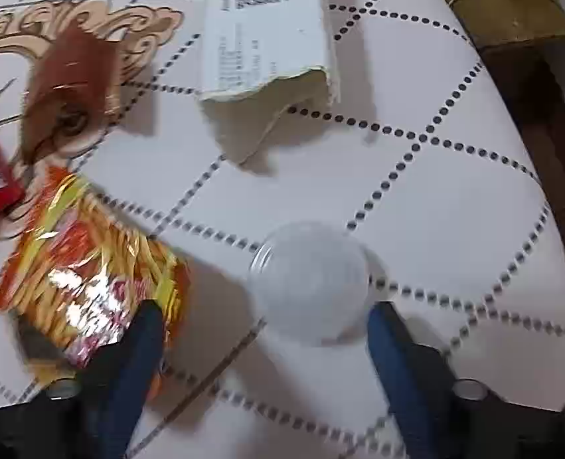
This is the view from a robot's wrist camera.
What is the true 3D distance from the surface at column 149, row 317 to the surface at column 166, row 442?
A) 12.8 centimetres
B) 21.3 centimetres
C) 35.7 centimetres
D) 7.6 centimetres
D) 7.6 centimetres
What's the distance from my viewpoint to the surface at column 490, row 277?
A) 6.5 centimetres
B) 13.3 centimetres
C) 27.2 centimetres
B) 13.3 centimetres
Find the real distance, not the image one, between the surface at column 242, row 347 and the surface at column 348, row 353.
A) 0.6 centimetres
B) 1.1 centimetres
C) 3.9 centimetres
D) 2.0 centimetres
C) 3.9 centimetres
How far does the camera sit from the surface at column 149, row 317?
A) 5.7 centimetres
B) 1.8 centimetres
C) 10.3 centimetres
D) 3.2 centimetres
C) 10.3 centimetres
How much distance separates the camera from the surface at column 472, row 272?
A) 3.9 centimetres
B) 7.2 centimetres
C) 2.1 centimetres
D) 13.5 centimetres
D) 13.5 centimetres
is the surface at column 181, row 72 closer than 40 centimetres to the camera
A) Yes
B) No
A) Yes
